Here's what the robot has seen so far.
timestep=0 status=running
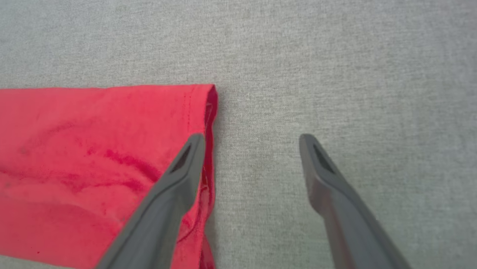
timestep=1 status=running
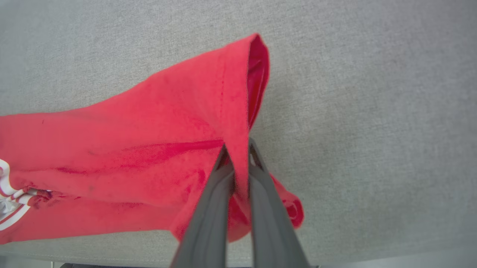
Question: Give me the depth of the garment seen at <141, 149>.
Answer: Approximately 6.5 in.

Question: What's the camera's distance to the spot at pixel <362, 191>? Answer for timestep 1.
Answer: Approximately 5.6 in.

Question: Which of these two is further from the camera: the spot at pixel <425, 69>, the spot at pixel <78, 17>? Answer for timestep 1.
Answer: The spot at pixel <78, 17>.

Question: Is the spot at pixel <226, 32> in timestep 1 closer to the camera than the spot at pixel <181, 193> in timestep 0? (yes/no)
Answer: No.

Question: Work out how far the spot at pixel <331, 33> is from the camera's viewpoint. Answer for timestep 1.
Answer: Approximately 6.4 in.

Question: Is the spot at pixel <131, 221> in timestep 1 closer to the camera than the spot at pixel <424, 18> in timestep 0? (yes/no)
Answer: No.

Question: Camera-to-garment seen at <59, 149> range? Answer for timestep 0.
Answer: Approximately 7.5 in.

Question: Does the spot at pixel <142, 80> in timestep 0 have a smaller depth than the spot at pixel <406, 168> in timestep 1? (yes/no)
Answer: No.

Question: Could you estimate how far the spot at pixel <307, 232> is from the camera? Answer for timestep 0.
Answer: Approximately 5.6 in.

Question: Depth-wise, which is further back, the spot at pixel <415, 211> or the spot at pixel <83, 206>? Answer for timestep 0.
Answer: The spot at pixel <83, 206>.

